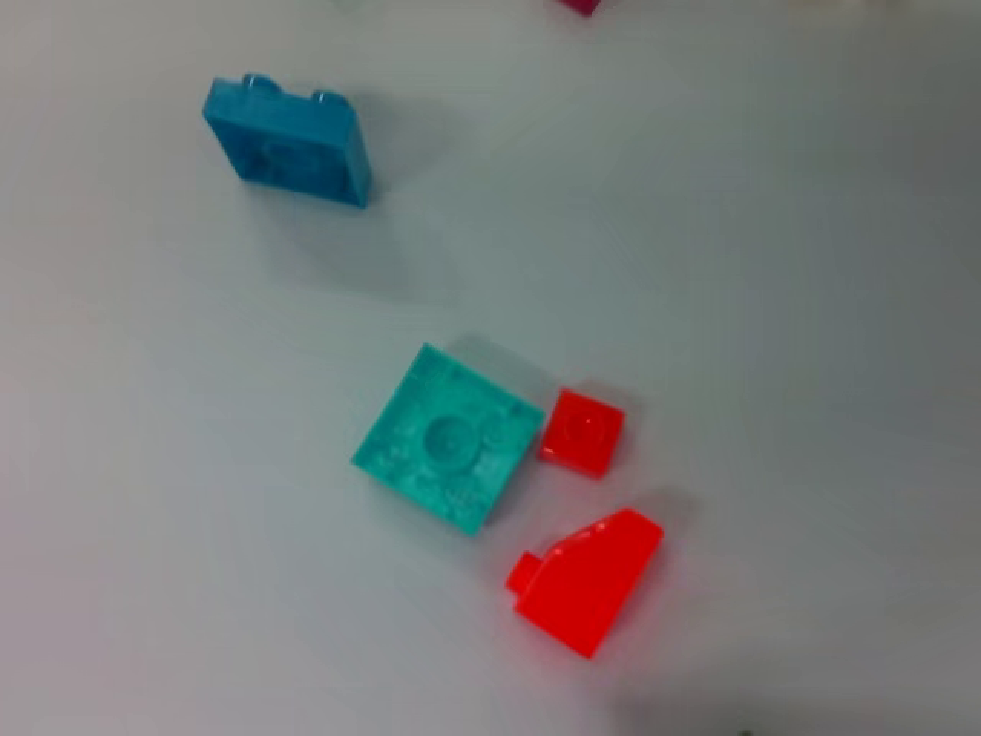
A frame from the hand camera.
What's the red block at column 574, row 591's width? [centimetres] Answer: 1.9 cm
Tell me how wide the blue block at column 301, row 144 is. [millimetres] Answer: 35 mm
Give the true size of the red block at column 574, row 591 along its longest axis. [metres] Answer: 0.029 m
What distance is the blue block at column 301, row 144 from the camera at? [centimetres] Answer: 20.3 cm
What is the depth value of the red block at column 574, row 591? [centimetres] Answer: 19.9 cm
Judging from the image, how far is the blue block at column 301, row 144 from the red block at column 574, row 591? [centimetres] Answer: 11.3 cm
